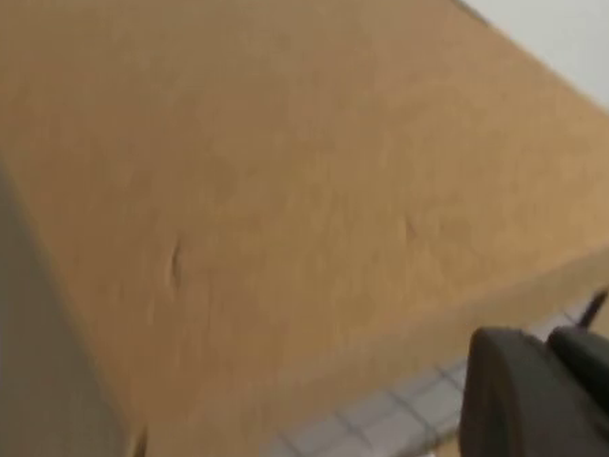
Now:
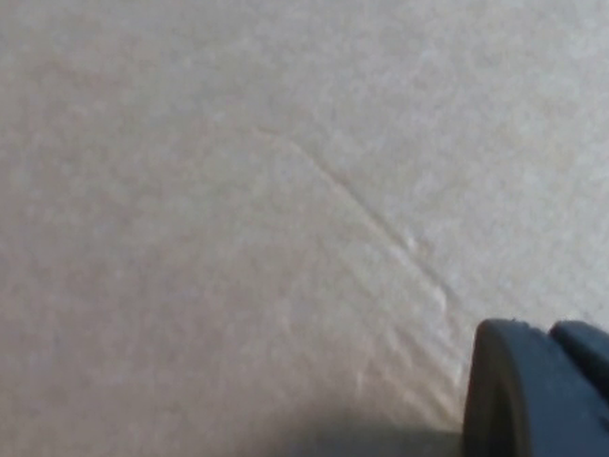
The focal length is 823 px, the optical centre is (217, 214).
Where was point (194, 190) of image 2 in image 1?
[236, 158]
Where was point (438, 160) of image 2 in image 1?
[339, 162]
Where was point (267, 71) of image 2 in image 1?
[274, 126]
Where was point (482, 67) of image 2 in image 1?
[368, 135]
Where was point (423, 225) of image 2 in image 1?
[327, 181]
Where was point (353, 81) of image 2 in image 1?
[309, 133]
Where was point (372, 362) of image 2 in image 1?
[294, 215]
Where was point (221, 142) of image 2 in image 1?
[250, 145]
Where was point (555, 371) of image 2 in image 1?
on the gripper
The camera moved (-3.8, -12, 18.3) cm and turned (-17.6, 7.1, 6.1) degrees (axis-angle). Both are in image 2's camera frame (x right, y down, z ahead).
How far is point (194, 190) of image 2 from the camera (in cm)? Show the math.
Match in image 1: (236, 158)
Lens distortion: small
With the camera's turn undone = (236, 158) rotated by (17.6, -7.1, -6.1) degrees = (110, -107)
Disparity in y = -107 - 190 = -297 px
Pixels from centre = -107 - 214 = -321 px
Depth = (focal length · move down - pixels from centre · move ahead) / disparity = (823 · (-12) - (-321) · 18.3) / (-297) = (-9876 - (-5874.3)) / (-297) = -4001.7 / (-297) = 13.5 cm
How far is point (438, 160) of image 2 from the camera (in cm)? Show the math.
Match in image 1: (339, 162)
Lens distortion: small
With the camera's turn undone = (339, 162) rotated by (17.6, -7.1, -6.1) degrees = (220, -112)
Disparity in y = -112 - 160 = -272 px
Pixels from centre = -112 - 214 = -326 px
Depth = (focal length · move down - pixels from centre · move ahead) / disparity = (823 · (-12) - (-326) · 18.3) / (-272) = (-9876 - (-5965.8)) / (-272) = -3910.2 / (-272) = 14.4 cm
